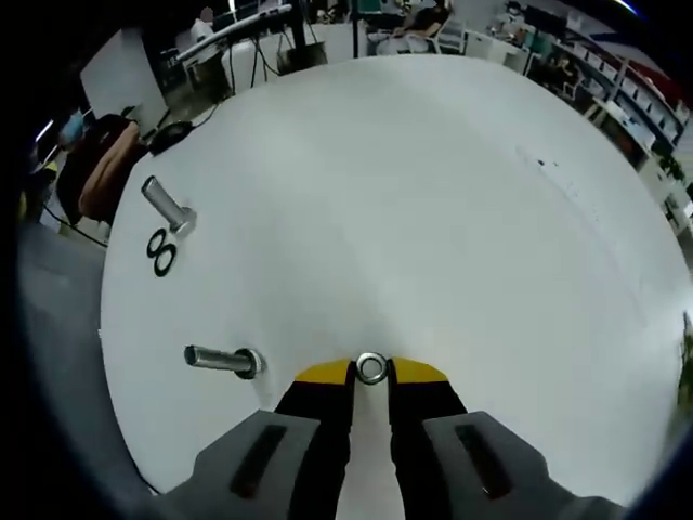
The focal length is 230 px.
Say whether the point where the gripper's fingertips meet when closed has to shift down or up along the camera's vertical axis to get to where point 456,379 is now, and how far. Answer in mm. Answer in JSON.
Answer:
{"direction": "down", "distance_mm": 18}

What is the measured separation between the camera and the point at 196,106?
217.5 cm

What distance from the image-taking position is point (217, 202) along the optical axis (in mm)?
194

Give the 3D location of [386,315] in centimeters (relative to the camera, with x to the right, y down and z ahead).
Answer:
(1.5, 3.5, 13.9)

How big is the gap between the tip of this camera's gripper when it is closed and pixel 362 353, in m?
0.011

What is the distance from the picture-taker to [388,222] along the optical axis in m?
0.171

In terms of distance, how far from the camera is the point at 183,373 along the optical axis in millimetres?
120

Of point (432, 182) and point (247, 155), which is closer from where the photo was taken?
point (432, 182)

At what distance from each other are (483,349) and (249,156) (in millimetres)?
290

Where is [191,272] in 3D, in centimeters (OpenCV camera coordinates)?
(-14.7, 1.2, 15.9)

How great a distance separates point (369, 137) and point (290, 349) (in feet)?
0.714

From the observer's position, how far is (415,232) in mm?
166

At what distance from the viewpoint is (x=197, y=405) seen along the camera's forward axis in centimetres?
10.9

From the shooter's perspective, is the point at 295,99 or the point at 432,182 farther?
the point at 295,99

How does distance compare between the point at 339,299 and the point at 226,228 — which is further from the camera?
the point at 226,228

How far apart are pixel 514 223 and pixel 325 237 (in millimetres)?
162

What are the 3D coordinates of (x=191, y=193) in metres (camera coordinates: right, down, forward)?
(-0.199, -0.077, 0.206)

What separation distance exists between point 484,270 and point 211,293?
8.12 inches

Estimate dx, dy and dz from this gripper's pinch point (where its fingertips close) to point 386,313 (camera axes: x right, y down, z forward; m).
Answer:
(0.004, -0.021, 0.012)

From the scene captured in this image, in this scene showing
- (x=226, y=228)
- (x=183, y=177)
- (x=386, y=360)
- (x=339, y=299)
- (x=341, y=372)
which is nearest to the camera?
(x=341, y=372)

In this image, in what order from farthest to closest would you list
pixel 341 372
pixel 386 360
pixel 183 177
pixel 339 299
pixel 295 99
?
1. pixel 295 99
2. pixel 183 177
3. pixel 339 299
4. pixel 386 360
5. pixel 341 372

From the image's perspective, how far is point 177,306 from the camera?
0.476 feet

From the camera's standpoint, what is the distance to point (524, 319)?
0.429 ft

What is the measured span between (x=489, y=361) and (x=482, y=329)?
0.022 meters

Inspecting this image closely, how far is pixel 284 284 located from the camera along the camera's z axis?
0.152 m

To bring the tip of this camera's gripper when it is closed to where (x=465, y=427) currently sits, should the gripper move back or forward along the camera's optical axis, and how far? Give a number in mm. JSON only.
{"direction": "back", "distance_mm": 78}

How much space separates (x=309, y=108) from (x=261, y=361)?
12.31 inches
